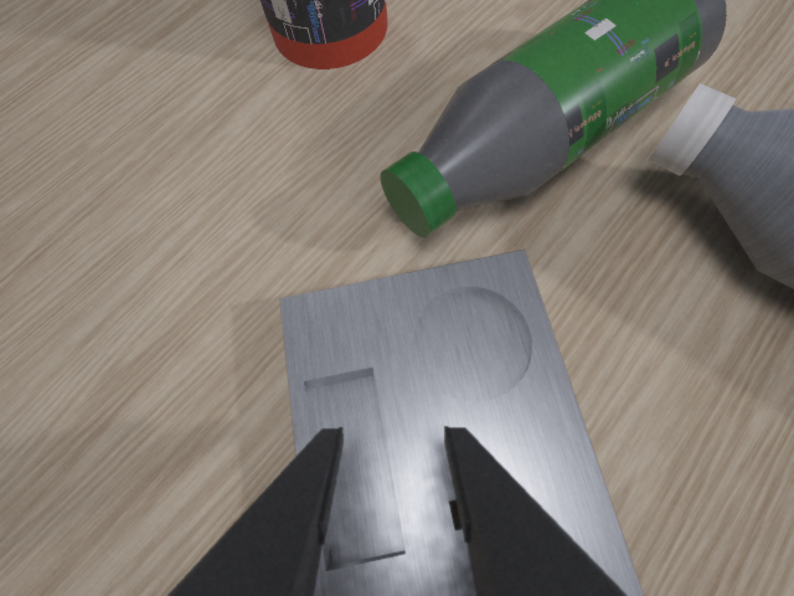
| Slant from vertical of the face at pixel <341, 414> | 90° |
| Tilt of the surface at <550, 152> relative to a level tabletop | 65° |
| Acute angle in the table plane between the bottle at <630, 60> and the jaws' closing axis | 38° |
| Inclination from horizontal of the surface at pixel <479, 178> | 60° |
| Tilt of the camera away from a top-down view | 23° |
